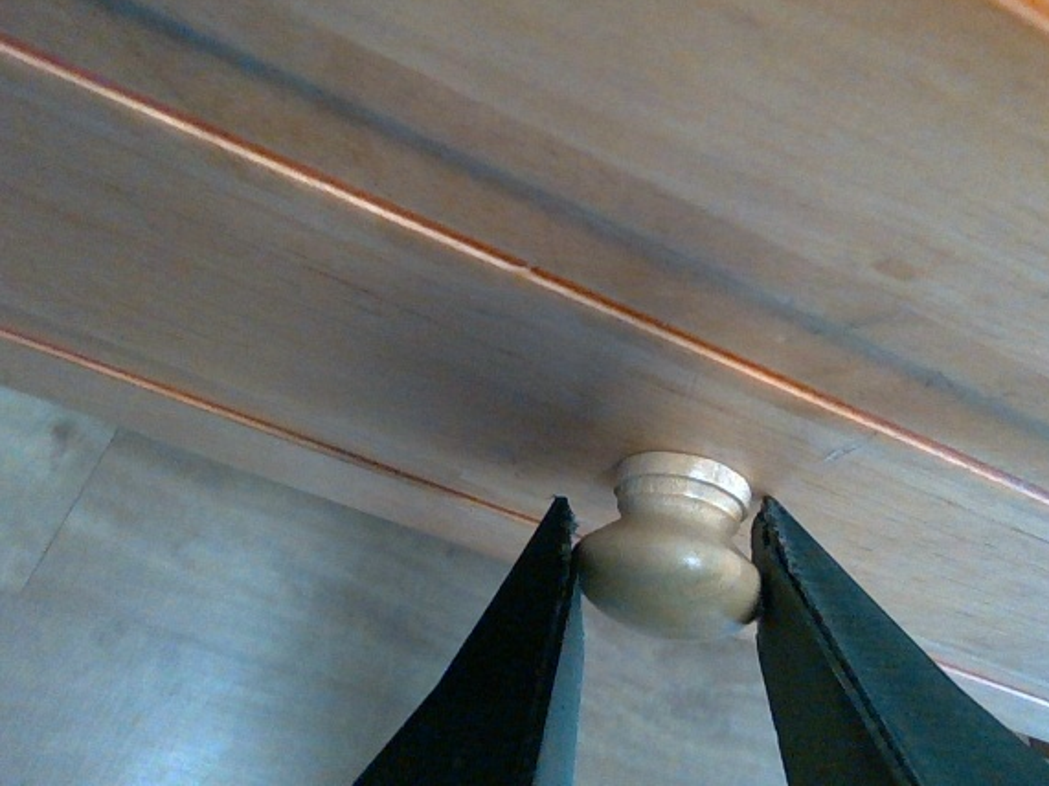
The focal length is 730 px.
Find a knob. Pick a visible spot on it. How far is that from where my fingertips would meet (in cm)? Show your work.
Where the fingertips would meet: at (646, 518), depth ~ 10.0 cm
Knob: at (664, 570), depth ~ 8.2 cm
Ahead = object depth - fingertip depth = 8.2 - 10.0 = -1.8 cm
Right of the fingertips ~ 0.1 cm
Down from the fingertips ~ 0.2 cm
Total distance = sqrt(ahead**2 + right**2 + down**2) = sqrt((-1.8)**2 + 0.1**2 + 0.2**2) = 1.8 cm
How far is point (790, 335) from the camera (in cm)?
6.8
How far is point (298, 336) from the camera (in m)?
0.083
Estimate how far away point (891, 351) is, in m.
0.067
